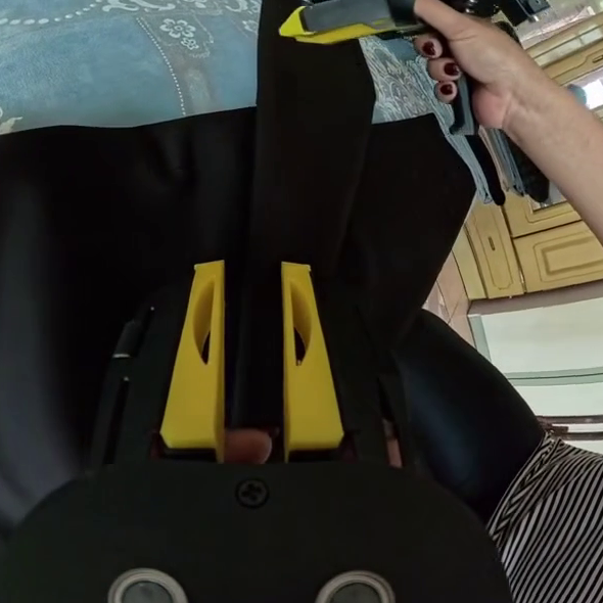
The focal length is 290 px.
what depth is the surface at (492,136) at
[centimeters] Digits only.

53.0

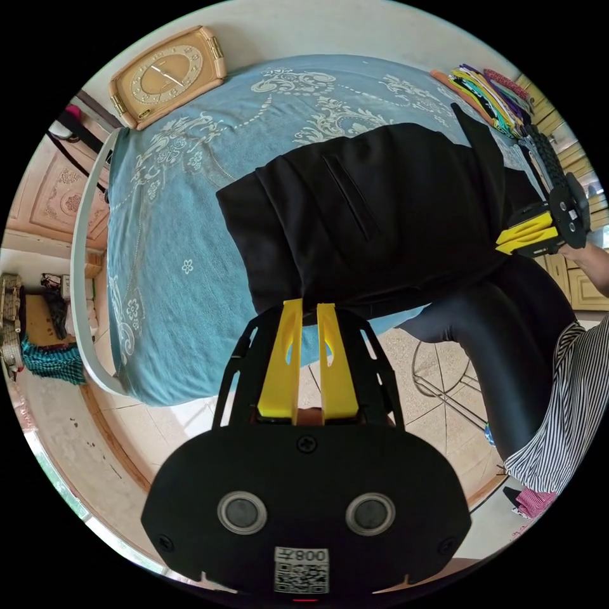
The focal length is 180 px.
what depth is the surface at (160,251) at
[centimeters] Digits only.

24.6

